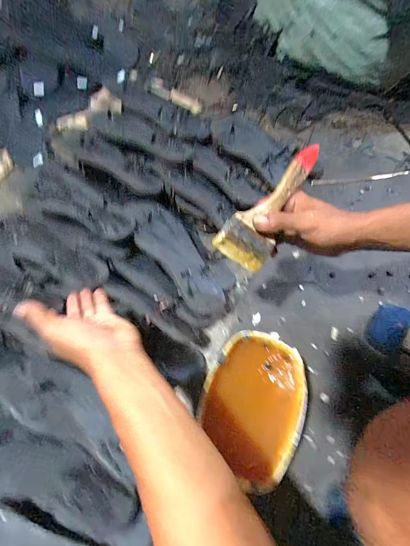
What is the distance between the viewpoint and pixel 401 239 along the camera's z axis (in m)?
0.336

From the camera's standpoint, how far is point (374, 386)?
1.501ft

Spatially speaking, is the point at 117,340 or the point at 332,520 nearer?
the point at 117,340

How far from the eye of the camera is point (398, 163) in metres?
0.696

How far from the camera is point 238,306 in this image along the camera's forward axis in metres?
0.542

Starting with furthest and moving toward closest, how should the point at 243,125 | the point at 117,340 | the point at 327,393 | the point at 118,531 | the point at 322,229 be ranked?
the point at 243,125, the point at 327,393, the point at 118,531, the point at 322,229, the point at 117,340

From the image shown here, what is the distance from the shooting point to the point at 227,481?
237 mm

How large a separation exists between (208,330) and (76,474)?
11.03 inches

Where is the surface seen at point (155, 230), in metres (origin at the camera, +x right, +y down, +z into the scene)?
(-0.094, -0.081, 0.531)

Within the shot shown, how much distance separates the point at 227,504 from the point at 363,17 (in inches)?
35.24

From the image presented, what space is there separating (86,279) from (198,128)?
18.19 inches

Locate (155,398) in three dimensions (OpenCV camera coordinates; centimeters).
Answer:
(-4.7, 11.9, 26.6)

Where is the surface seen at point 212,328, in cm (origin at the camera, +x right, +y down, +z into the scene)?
(1.4, 10.2, 51.8)

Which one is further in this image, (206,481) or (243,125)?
(243,125)

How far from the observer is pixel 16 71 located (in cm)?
73.8

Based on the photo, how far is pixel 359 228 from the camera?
33.2cm

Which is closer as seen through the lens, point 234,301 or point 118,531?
point 118,531

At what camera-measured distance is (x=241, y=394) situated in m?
0.464

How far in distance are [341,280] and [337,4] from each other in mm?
537

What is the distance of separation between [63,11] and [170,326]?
0.796 metres

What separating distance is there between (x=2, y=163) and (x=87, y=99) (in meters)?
0.293

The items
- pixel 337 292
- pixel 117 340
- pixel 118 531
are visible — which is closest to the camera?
pixel 117 340

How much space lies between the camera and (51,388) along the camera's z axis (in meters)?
0.407
